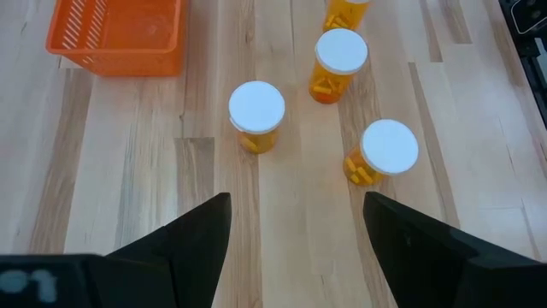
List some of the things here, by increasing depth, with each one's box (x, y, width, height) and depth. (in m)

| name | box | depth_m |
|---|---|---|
| orange pill bottle | [343, 119, 76, 67] | 0.216 |
| orange pill bottle | [229, 81, 56, 73] | 0.220 |
| orange pill bottle | [309, 29, 59, 75] | 0.241 |
| orange plastic basket | [46, 0, 140, 76] | 0.307 |

